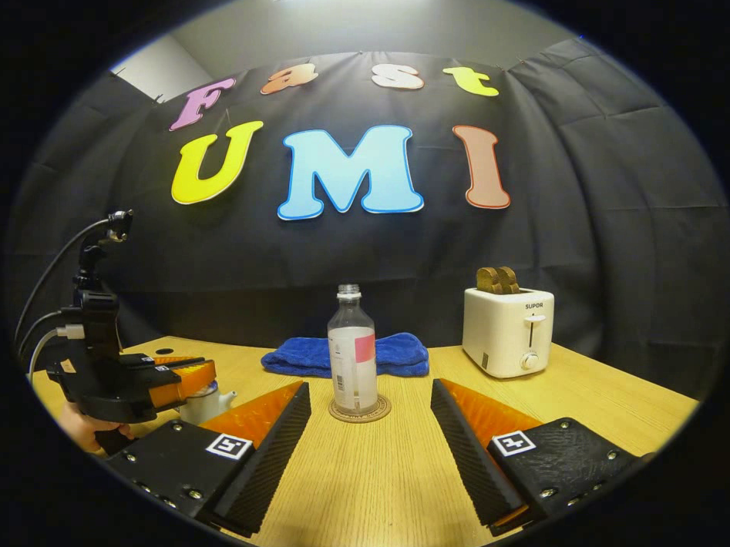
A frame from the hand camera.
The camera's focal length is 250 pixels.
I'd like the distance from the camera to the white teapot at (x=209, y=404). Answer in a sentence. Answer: The camera is separated from the white teapot at (x=209, y=404) by 0.183 m.
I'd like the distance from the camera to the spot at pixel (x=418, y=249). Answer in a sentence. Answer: The camera is separated from the spot at pixel (x=418, y=249) by 0.542 m.
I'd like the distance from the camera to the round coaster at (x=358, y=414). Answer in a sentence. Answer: The camera is separated from the round coaster at (x=358, y=414) by 0.260 m.
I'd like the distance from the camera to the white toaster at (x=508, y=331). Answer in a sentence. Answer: The camera is separated from the white toaster at (x=508, y=331) by 0.310 m.
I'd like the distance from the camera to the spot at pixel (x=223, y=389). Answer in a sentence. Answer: The camera is separated from the spot at pixel (x=223, y=389) by 0.315 m.
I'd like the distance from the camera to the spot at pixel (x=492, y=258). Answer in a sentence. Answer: The camera is separated from the spot at pixel (x=492, y=258) by 0.543 m.
